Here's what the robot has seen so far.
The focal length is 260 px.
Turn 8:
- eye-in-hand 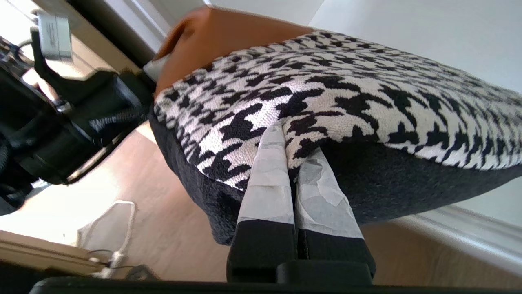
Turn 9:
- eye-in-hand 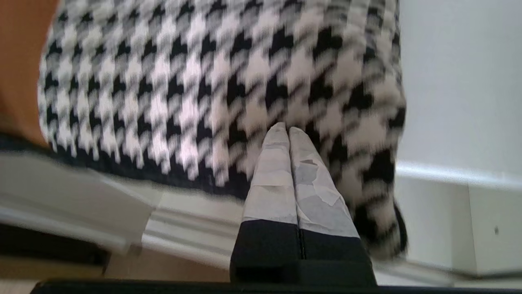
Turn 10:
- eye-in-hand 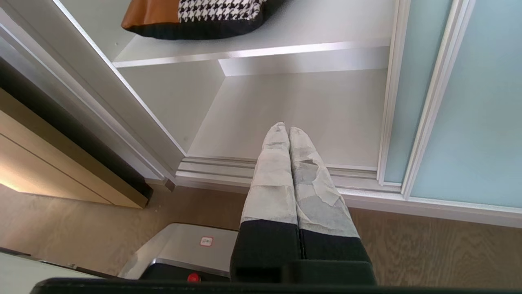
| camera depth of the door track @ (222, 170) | 97.7 cm |
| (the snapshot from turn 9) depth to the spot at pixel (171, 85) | 18.0 cm |
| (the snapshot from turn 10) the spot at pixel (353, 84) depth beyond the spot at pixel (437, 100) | 56.7 cm |
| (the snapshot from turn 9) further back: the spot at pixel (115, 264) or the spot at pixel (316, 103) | the spot at pixel (115, 264) |
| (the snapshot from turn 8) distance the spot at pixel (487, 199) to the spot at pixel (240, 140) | 90.3 cm |
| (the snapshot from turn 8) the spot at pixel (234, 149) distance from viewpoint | 14.6 cm |
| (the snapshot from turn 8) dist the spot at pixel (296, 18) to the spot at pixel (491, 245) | 82.5 cm |
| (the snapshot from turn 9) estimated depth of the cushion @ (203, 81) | 17.1 cm |
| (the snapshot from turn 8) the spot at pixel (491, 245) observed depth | 69.6 cm |
